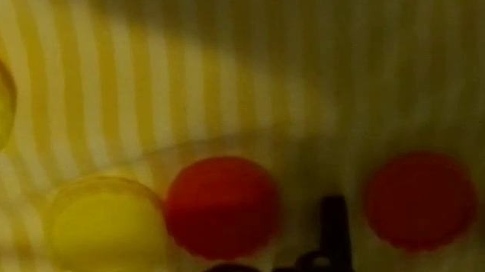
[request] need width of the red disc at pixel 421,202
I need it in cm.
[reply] 3.0 centimeters or so.
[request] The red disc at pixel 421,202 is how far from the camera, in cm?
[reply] Somewhere near 15.2 centimeters.
